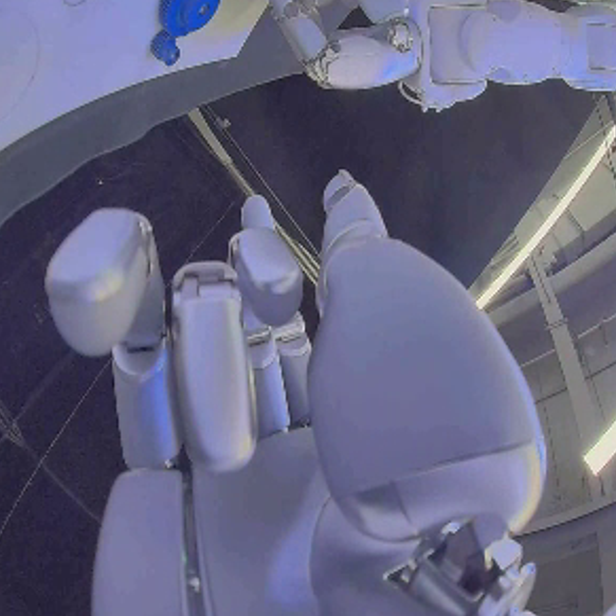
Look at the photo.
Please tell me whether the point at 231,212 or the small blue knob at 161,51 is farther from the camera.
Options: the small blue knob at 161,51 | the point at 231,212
the point at 231,212
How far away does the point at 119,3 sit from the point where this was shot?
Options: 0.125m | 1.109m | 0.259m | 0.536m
0.125m
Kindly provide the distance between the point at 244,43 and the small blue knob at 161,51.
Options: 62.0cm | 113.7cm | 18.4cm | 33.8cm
18.4cm
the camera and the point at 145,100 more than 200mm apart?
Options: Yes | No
Yes
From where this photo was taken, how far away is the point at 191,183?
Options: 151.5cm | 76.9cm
76.9cm
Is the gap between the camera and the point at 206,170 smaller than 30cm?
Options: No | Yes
No
